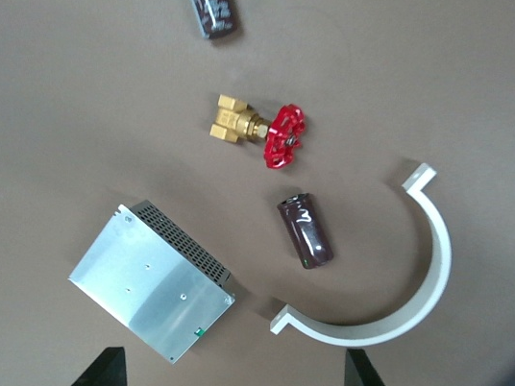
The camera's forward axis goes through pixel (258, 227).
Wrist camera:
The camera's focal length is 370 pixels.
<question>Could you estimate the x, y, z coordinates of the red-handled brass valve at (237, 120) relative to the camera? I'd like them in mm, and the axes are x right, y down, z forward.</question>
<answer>(-17, -86, 298)</answer>
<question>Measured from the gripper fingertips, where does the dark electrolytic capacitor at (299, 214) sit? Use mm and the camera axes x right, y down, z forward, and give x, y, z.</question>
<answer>(44, -73, 148)</answer>
